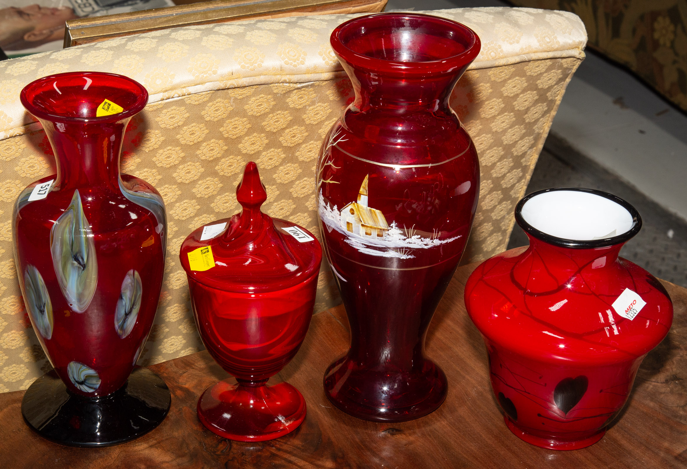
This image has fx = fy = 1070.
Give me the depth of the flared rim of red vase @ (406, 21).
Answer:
91 cm
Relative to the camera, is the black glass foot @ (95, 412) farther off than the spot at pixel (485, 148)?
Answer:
no
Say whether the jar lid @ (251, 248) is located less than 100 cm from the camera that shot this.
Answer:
yes
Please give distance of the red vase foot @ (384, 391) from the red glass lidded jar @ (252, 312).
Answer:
18 cm
